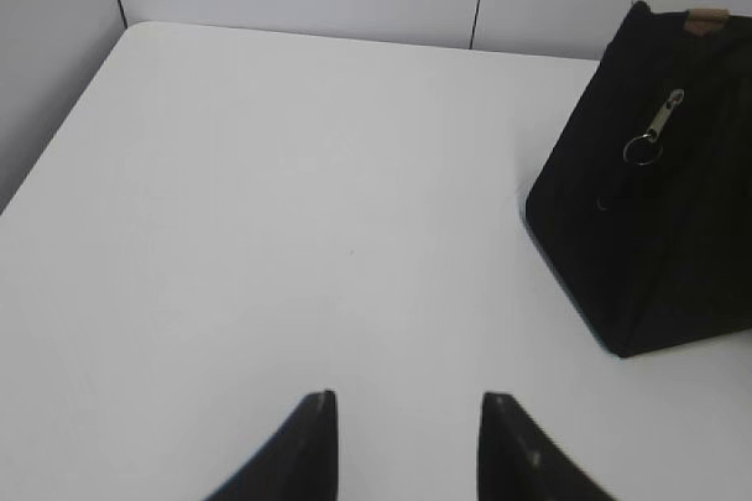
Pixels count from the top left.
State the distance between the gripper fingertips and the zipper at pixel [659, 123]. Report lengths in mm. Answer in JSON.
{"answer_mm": 323}
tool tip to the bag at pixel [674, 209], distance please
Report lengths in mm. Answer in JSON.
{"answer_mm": 306}
